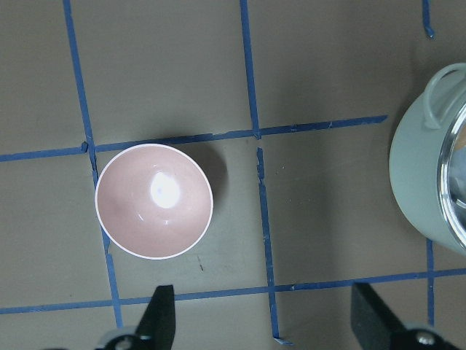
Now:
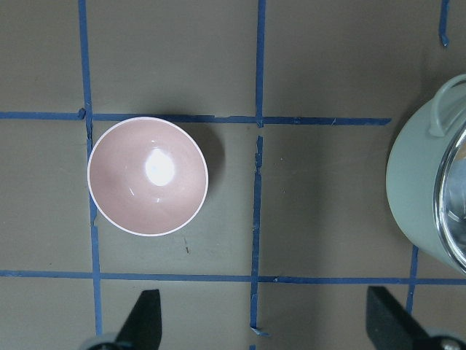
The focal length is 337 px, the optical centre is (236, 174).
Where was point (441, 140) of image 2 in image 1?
[437, 132]
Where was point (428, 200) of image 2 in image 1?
[432, 192]
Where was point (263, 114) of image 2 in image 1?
[260, 126]
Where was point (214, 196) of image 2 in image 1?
[221, 212]
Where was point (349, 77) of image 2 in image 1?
[340, 80]
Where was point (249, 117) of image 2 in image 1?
[246, 130]
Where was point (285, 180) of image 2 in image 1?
[289, 188]
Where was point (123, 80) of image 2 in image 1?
[120, 110]
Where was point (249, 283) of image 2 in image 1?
[266, 293]
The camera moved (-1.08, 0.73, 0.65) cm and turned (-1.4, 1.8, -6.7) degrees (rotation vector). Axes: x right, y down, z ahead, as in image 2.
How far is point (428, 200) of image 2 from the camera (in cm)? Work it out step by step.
In image 1: (432, 192)
Lens distortion: small
With the camera's turn undone = (432, 192) rotated by (1.4, -1.8, 6.7) degrees = (415, 205)
Disparity in x = 415 − 428 = -13 px
Pixels from centre = 415 − 236 = 179 px
Depth = (focal length × move right − pixels from centre × move ahead) ÷ disparity = (337 × (-1.08) − 179 × 0.65) ÷ (-13) = (-363.96 − 116.35) ÷ (-13) = -480.31 ÷ (-13) = 36.9 cm
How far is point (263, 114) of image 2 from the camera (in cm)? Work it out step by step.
In image 1: (260, 126)
Lens distortion: small
With the camera's turn undone = (260, 126) rotated by (1.4, -1.8, 6.7) degrees = (255, 120)
Disparity in x = 255 − 263 = -8 px, too small to triangulate
Estimated depth ≈ 46.9 cm
